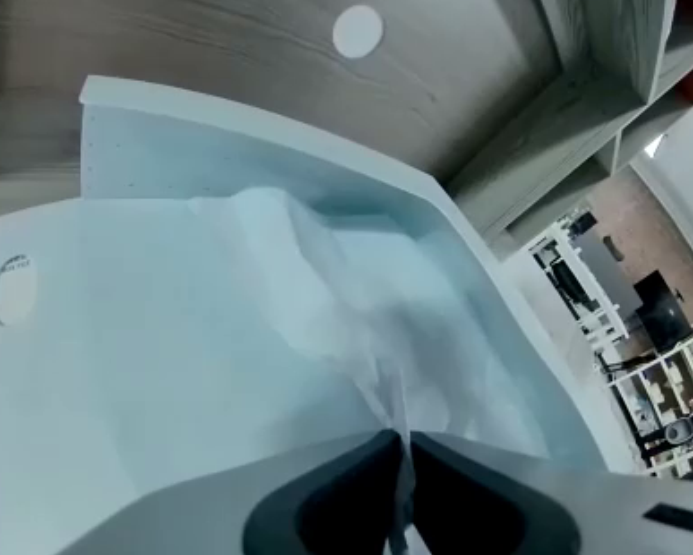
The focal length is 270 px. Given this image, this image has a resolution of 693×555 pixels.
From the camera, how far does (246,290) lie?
0.428 ft

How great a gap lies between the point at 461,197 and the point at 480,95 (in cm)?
17.7

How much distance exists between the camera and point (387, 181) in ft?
0.509

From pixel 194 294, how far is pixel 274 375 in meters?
0.051

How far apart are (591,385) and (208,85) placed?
2.224 ft

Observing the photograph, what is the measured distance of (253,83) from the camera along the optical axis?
0.690 ft

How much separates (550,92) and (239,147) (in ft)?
1.530

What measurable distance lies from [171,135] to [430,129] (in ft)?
1.106

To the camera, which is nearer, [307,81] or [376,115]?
[307,81]

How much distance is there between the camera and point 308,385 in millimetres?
127

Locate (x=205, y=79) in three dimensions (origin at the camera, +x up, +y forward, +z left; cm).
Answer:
(15.9, 19.0, 11.9)

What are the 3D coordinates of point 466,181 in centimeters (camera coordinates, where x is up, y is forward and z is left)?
(17.3, 43.2, -20.4)

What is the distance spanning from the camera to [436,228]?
18.8cm

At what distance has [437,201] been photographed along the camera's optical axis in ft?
0.623

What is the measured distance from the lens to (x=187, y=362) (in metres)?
0.097

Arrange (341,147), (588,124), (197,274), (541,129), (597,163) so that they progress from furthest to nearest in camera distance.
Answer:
(597,163) → (541,129) → (588,124) → (341,147) → (197,274)

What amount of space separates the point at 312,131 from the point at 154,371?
0.130 metres

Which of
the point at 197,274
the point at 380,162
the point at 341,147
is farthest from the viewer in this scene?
the point at 380,162

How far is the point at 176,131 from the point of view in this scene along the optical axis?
92 mm

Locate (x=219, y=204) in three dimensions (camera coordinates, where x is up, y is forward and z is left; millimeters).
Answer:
(38, 140, 67)

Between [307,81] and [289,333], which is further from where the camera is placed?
[307,81]

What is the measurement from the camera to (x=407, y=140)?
0.341 meters

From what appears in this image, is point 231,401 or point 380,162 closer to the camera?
point 231,401
